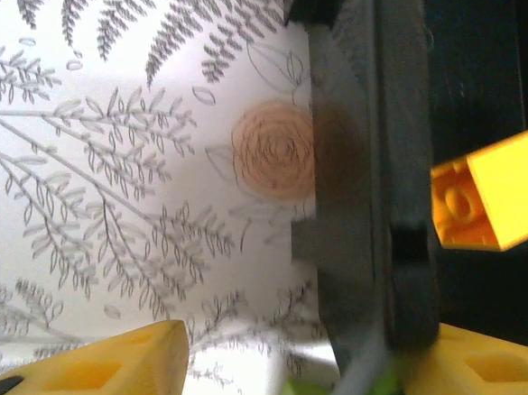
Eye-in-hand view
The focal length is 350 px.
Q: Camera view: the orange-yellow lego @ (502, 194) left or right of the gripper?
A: right
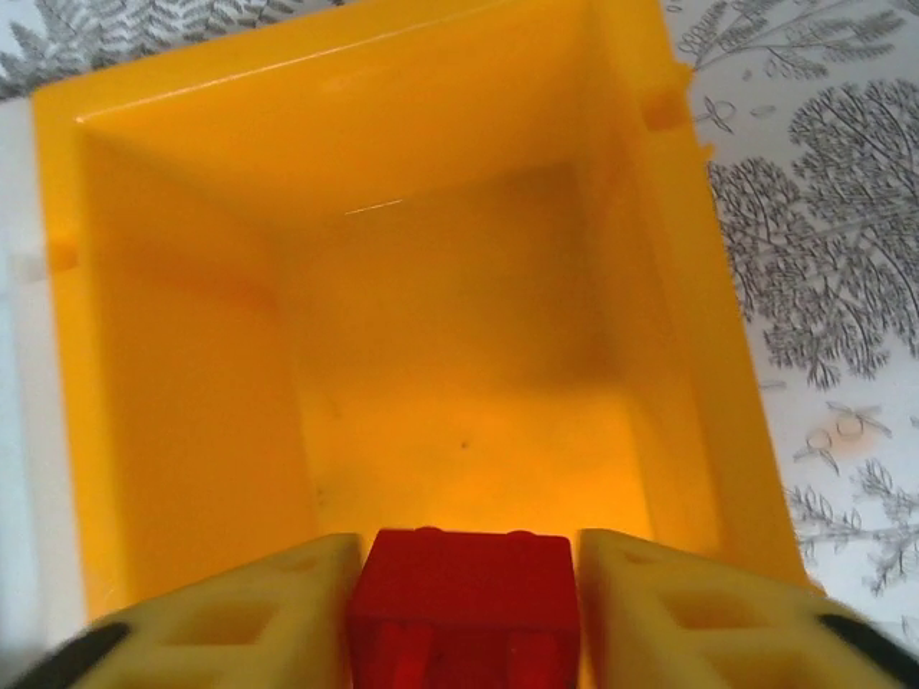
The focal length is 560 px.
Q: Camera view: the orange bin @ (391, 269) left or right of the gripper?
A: left
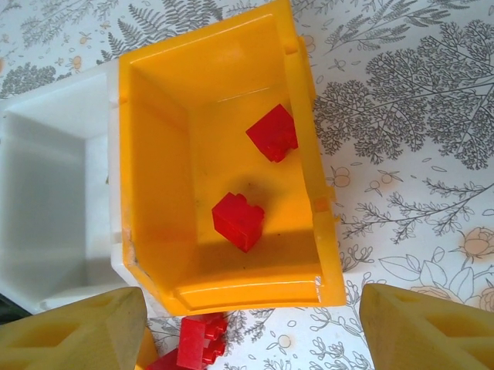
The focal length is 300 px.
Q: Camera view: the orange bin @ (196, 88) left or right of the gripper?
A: left
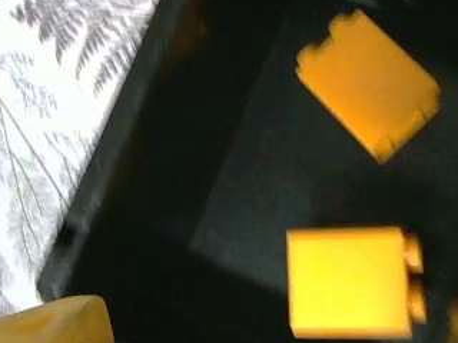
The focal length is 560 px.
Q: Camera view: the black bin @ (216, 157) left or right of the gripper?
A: left
